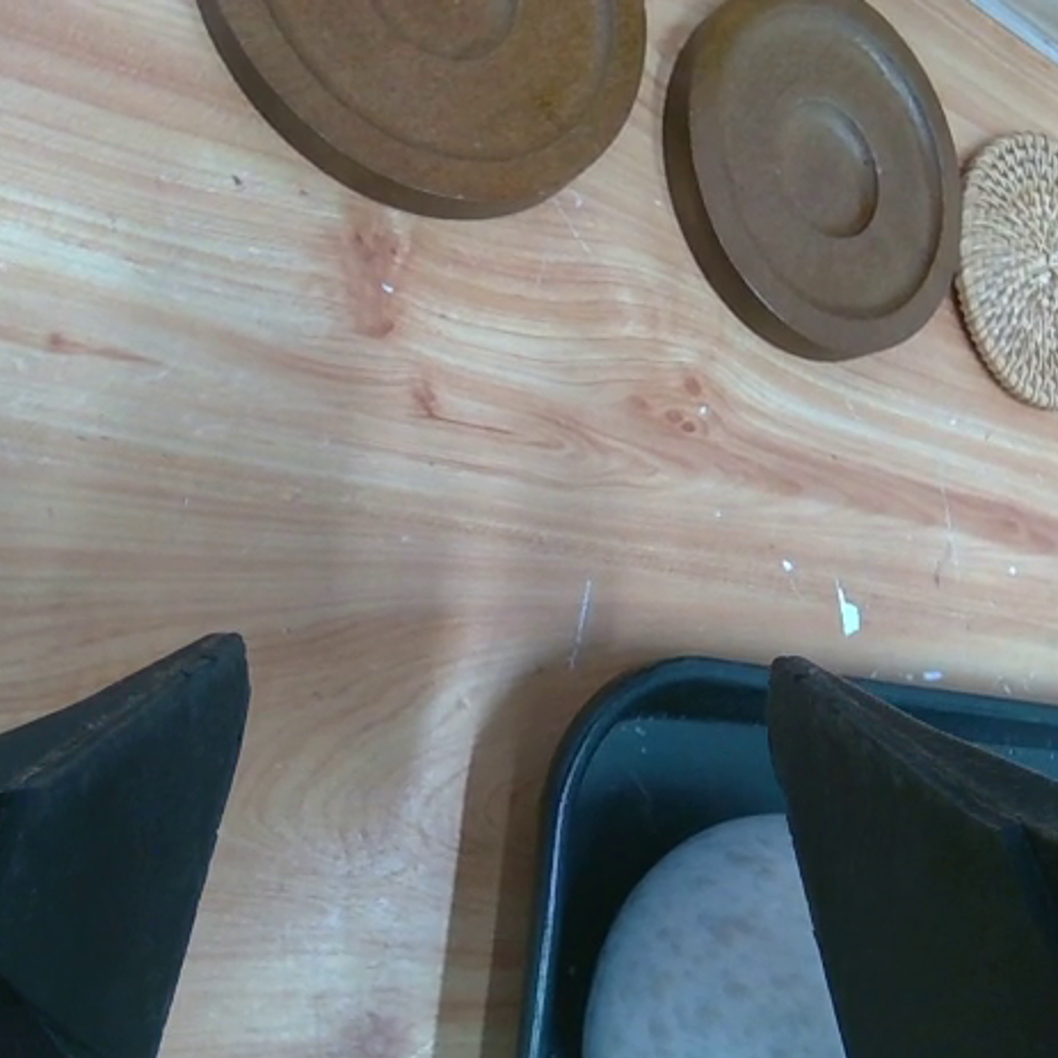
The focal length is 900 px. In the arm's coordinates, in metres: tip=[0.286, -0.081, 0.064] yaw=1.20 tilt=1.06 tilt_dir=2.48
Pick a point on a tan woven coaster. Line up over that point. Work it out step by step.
Tan woven coaster: at (1045, 279)
Where the gripper would land: (391, 663)
Offset right in the image ≈ 0.229 m
Offset up in the image ≈ 0.136 m
Image right, in the arm's axes = (cos(yaw), sin(yaw)) = (cos(1.20), sin(1.20)) = (0.362, 0.932)
Image up, in the arm's axes = (-sin(yaw), cos(yaw)) = (-0.932, 0.362)
Move = offset right × image right + offset up × image up = 0.229 × (0.362, 0.932) + 0.136 × (-0.932, 0.362) = (-0.044, 0.263) m
New position = tip + move = (0.286, -0.081) + (-0.044, 0.263) = (0.242, 0.182) m
Length of the move = √((-0.044)² + 0.263²) = 0.267 m
Lined up before the move (within 0.02 m)? 0.267 ≥ 0.02, so no
